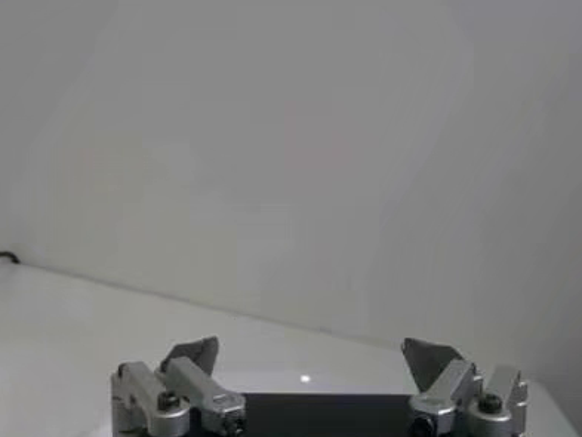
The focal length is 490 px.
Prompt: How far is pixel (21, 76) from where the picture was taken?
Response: Estimated at 55.7cm.

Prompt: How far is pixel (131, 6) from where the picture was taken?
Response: Estimated at 52.4cm.

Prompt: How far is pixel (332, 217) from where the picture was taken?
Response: Estimated at 53.1cm.

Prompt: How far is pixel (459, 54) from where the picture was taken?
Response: Estimated at 48.0cm.

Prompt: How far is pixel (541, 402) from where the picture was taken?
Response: Estimated at 49.1cm.

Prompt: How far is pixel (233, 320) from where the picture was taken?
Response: Estimated at 54.4cm.

